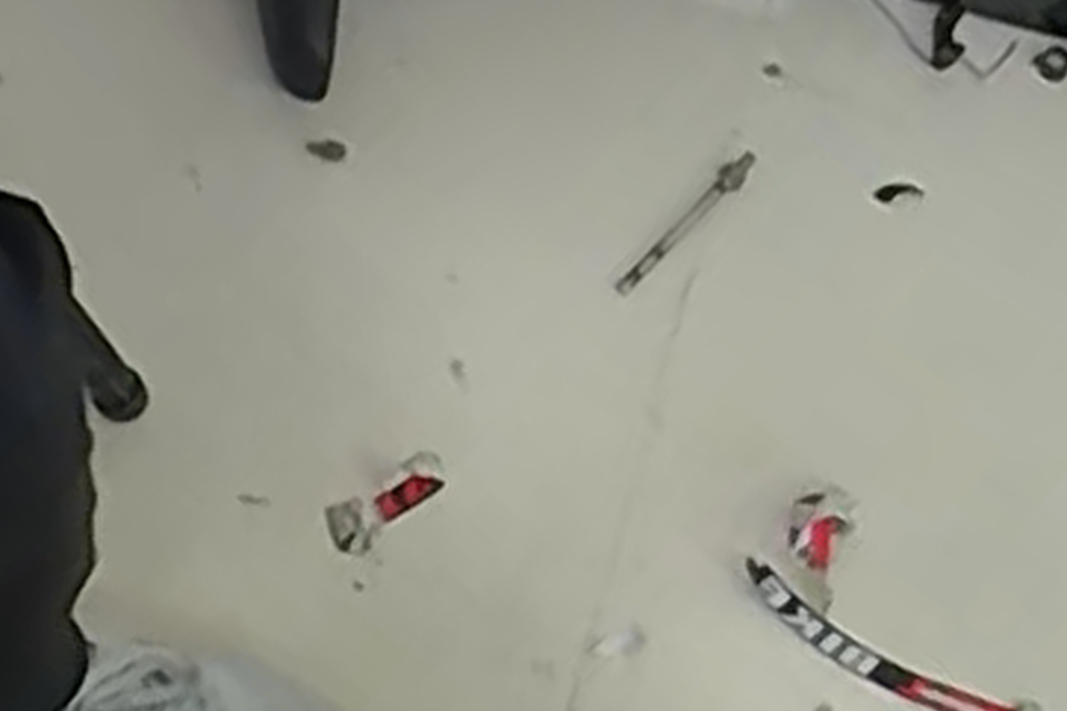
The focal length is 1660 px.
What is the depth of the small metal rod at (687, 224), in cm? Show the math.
Opposite edges: (753, 154), (614, 293)
Real span ≈ 11.2 cm
Span in pixels = √((753 − 614)² + (293 − 154)²) = 197 px
Distance = focal length × real span / span in pixels = 1660 × 11.2 / 197 = 94.4 cm
